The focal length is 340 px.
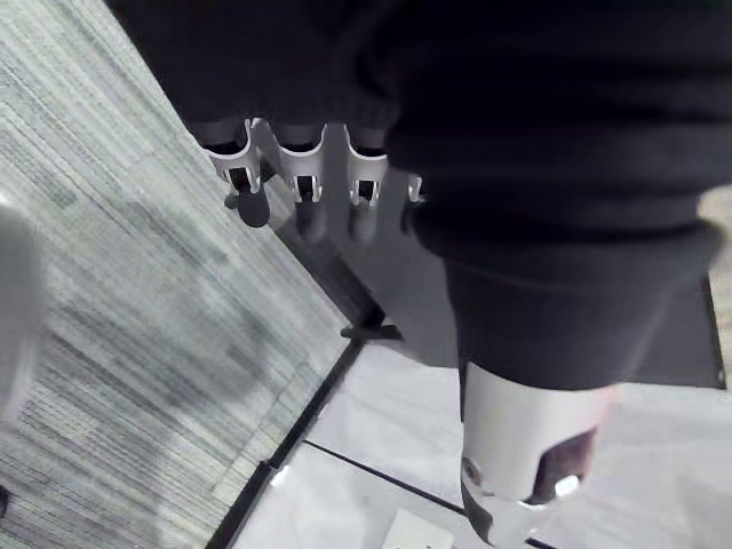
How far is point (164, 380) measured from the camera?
58.9 centimetres

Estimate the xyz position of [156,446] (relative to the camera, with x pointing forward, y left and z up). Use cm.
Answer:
(57.5, 36.4, -27.0)

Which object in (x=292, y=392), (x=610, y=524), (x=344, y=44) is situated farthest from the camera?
(x=292, y=392)

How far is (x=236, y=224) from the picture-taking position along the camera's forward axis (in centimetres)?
68.2

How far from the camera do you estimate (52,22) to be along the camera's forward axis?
0.50 meters

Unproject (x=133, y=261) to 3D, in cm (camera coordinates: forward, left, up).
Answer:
(56.1, 39.2, 3.8)

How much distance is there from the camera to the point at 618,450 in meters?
0.37

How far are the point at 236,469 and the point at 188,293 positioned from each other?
0.35 m

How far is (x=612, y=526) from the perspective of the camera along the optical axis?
330 millimetres

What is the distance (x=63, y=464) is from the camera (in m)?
0.49

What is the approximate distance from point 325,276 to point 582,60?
787mm

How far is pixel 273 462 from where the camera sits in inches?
27.70

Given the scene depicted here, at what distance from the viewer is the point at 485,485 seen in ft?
0.28

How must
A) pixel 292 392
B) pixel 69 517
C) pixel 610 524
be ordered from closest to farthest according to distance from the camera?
pixel 610 524 < pixel 69 517 < pixel 292 392

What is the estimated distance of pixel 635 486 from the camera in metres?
0.34

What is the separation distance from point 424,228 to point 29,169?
26.15 inches

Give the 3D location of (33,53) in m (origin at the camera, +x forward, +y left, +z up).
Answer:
(0.487, 0.496, 0.337)

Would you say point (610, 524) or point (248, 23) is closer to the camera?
point (248, 23)

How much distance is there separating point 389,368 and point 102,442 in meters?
0.50

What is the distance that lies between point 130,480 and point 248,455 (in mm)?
194

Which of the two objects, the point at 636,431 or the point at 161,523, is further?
the point at 161,523

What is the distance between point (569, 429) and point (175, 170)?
2.299ft

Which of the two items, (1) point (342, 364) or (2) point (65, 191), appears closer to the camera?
(2) point (65, 191)
